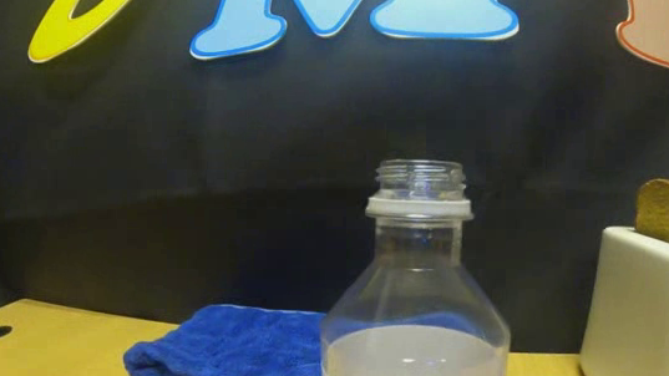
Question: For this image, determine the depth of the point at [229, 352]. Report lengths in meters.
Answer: 0.302 meters

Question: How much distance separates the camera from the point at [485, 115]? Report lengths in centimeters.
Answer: 36.3 centimeters

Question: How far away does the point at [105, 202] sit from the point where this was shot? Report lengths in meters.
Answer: 0.469 meters

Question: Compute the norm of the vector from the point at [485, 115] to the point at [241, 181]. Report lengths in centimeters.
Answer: 25.9 centimeters

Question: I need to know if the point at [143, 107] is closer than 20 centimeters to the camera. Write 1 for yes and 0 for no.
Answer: 0

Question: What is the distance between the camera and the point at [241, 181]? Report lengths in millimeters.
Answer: 419 millimeters

